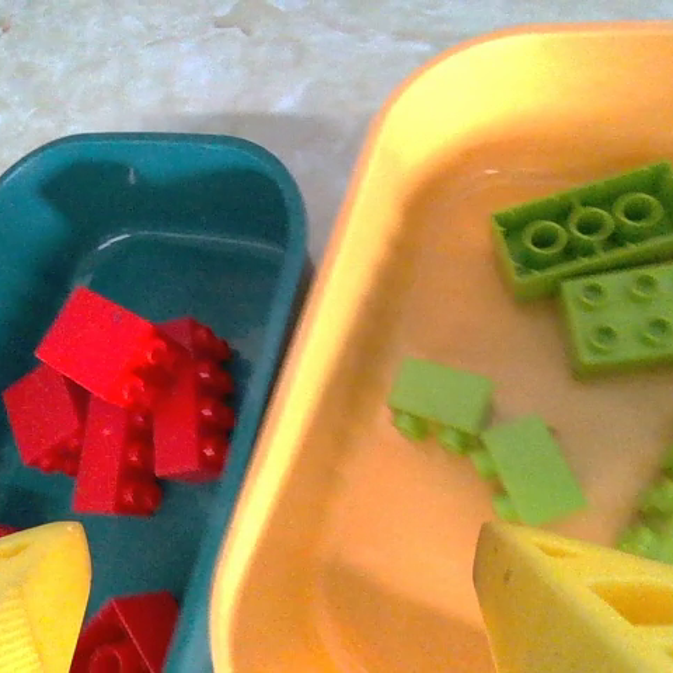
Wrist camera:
If I crop a thin strip at a time from the right side, which of the lime-green studded lego at x=442, y=400 or the green lego at x=635, y=218 stays in the picture longer?
Answer: The lime-green studded lego
If a banner gradually covered the image from the bottom up, which of the lime-green studded lego at x=442, y=400 or the green lego at x=635, y=218 would be hidden first?
Answer: The lime-green studded lego
Suppose the camera were aimed squarely at the lime-green studded lego at x=442, y=400. Which way, right or left, should it pan to center the green lego at x=635, y=218?
Answer: Right
